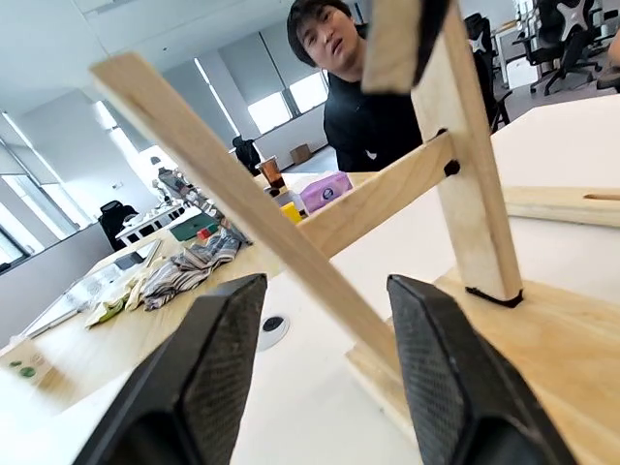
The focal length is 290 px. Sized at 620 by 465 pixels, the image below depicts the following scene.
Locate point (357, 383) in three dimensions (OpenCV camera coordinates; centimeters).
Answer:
(3.1, 10.2, 23.3)

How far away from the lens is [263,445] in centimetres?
22.4

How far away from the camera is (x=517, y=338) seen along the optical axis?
0.188 meters

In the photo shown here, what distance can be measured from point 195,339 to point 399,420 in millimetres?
171

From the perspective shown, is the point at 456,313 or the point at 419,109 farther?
the point at 419,109

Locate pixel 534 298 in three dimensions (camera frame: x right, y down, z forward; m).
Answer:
(0.148, 0.030, 0.203)

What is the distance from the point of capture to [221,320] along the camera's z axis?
67mm

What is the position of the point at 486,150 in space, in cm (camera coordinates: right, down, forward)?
(10.1, -6.3, 17.8)

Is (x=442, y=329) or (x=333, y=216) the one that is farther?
(x=333, y=216)

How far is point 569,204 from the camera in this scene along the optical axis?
10.94 inches

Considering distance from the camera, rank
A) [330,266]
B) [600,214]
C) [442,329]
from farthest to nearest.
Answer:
[600,214] > [330,266] > [442,329]

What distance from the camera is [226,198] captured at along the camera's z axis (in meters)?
0.132

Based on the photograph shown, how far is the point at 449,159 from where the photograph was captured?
7.39 inches

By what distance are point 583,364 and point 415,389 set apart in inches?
5.63

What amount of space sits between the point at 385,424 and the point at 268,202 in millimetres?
165

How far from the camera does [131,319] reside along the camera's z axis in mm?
639

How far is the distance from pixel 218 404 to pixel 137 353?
0.526 meters

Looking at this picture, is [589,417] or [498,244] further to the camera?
[498,244]

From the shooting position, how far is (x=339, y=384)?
0.791ft

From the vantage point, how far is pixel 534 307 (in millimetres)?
199

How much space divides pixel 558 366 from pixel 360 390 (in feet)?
0.417

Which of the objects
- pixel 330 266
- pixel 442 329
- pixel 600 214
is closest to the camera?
pixel 442 329
